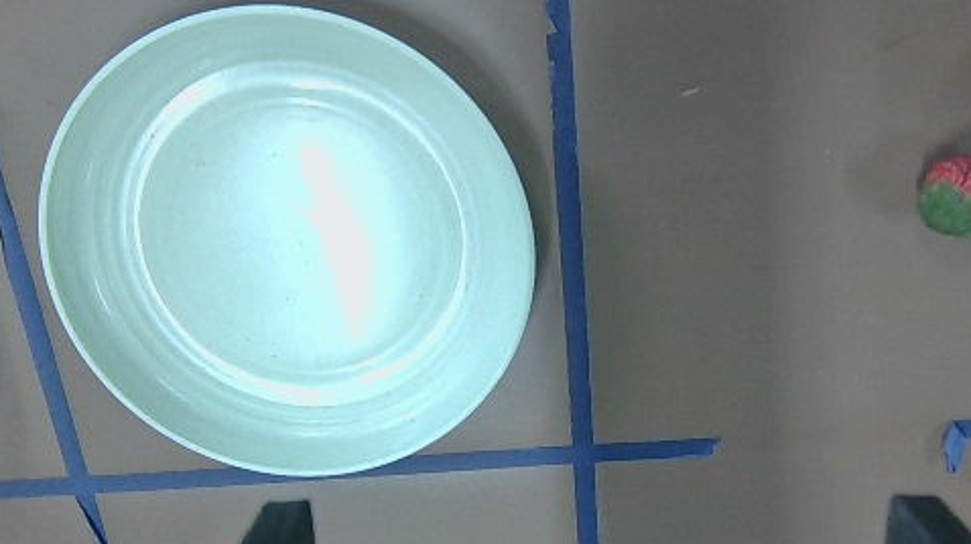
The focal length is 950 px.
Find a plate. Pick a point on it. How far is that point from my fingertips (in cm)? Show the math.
Where the fingertips would meet: at (598, 520), depth: about 15.9 cm
Plate: at (285, 226), depth: about 39.4 cm
Forward = object depth - fingertip depth = 39.4 - 15.9 = 23.5 cm
Right of the fingertips: about -11.3 cm
Down from the fingertips: about -6.5 cm
Total distance = sqrt(forward^2 + right^2 + down^2) = sqrt(23.5^2 + (-11.3)^2 + (-6.5)^2) = 26.9 cm
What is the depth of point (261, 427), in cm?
41.7
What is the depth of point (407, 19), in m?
0.369
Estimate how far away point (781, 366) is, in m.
0.422
